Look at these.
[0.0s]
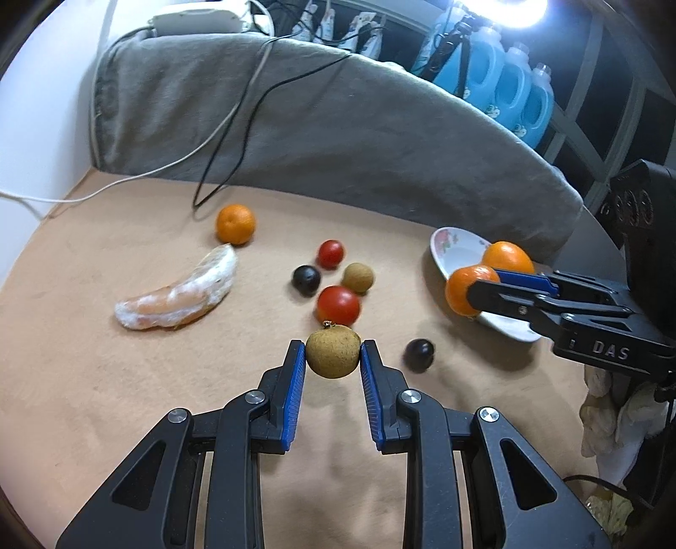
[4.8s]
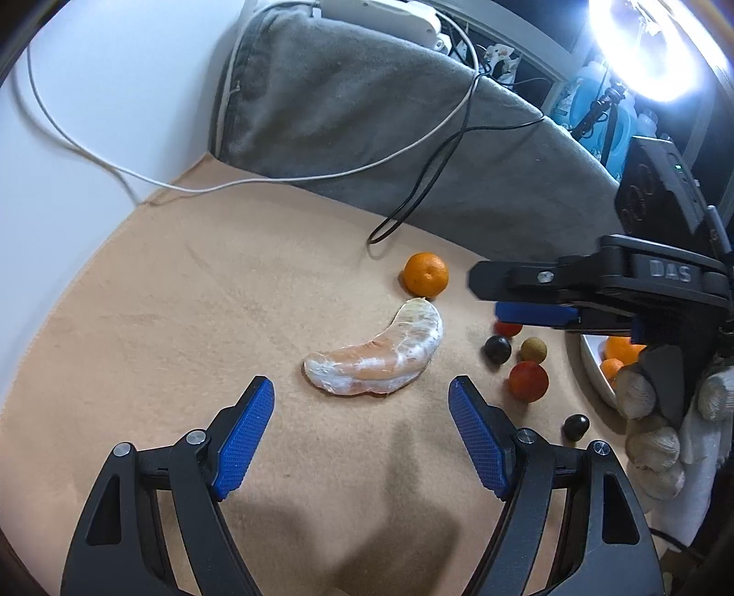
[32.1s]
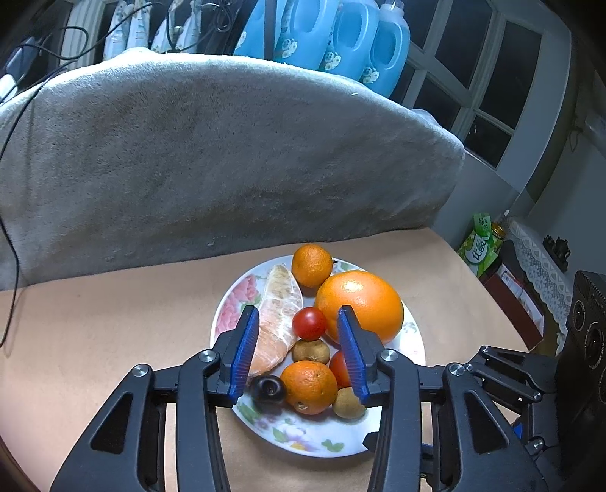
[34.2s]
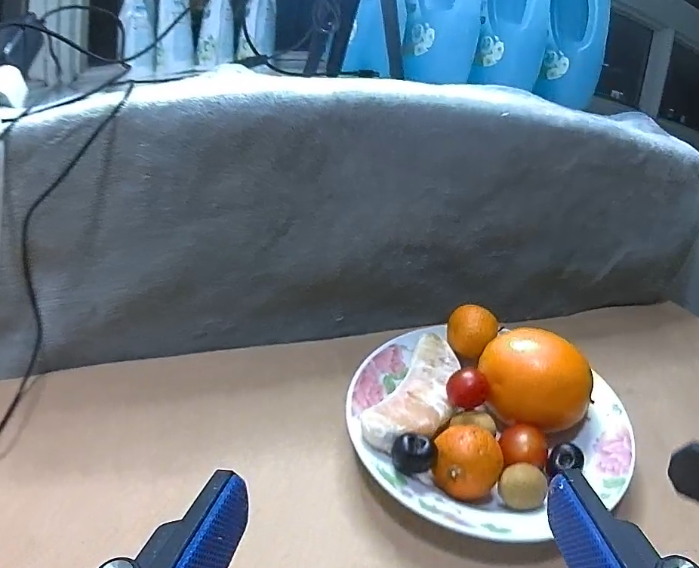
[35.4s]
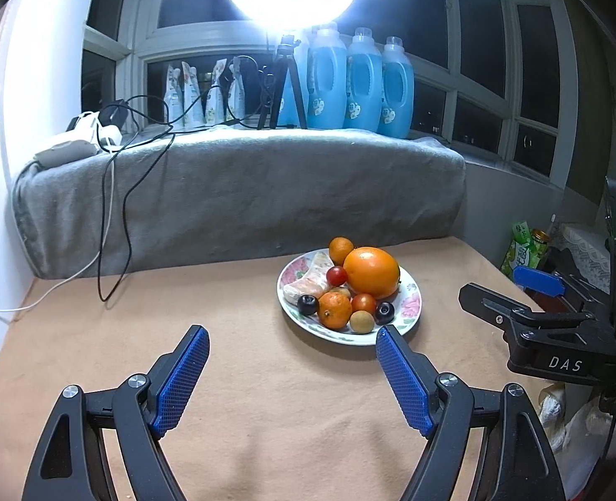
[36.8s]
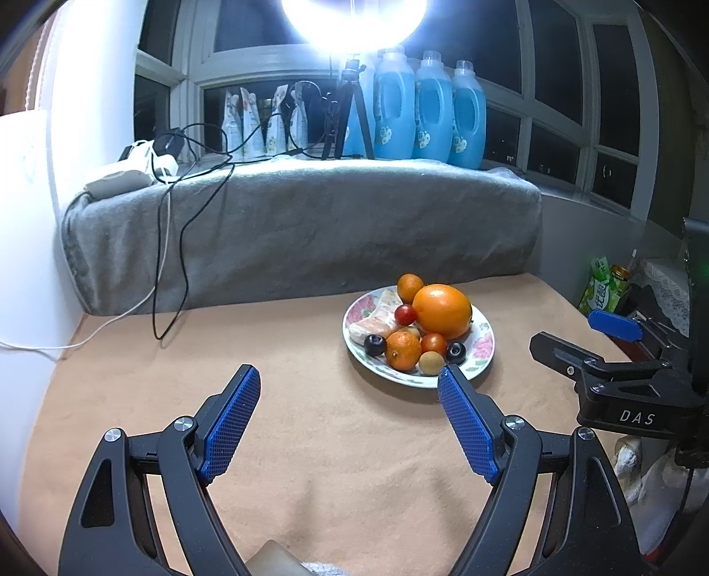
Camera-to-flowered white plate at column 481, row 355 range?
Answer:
approximately 26.7 cm
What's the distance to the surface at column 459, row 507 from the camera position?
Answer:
approximately 15.1 cm
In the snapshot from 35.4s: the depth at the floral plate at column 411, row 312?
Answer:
approximately 27.7 cm
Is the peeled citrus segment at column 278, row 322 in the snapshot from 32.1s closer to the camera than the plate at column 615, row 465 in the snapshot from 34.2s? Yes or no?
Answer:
yes
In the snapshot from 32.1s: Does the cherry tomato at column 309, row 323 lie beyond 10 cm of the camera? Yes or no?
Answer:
yes
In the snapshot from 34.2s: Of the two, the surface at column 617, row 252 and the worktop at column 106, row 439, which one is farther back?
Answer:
the surface at column 617, row 252
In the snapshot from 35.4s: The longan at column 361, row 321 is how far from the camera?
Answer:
approximately 26.1 cm
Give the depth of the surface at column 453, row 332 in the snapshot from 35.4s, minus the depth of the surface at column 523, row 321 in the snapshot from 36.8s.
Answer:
-7.1 cm
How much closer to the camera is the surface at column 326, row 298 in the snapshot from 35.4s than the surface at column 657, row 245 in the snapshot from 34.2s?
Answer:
10.8 cm
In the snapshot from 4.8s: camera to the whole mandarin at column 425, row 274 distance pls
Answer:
approximately 21.1 cm
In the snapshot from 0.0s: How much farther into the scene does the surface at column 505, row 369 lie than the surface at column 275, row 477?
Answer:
approximately 9.9 cm
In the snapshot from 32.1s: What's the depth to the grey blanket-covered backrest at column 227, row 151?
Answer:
approximately 15.8 cm
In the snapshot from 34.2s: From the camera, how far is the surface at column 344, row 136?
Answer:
approximately 28.5 cm
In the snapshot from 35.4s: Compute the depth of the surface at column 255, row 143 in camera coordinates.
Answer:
approximately 30.7 cm
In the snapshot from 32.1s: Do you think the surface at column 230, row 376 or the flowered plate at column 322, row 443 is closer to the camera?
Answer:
the surface at column 230, row 376
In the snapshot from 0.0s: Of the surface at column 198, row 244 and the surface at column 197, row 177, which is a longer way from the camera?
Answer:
the surface at column 197, row 177
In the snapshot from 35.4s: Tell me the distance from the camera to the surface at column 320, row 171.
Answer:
approximately 35.3 cm
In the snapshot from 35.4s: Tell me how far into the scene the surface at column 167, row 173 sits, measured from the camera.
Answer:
approximately 28.8 cm
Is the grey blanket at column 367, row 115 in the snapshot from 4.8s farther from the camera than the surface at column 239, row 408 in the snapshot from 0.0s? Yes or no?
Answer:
yes
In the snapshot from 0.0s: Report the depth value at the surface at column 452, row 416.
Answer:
approximately 7.0 cm
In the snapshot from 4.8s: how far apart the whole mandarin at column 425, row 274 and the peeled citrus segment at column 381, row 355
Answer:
approximately 9.1 cm
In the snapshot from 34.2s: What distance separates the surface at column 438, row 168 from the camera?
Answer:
approximately 31.0 cm
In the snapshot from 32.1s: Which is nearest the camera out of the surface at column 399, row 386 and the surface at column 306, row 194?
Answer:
the surface at column 399, row 386
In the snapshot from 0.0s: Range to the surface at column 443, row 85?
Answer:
approximately 40.2 cm
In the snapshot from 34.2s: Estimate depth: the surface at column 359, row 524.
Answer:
approximately 21.9 cm
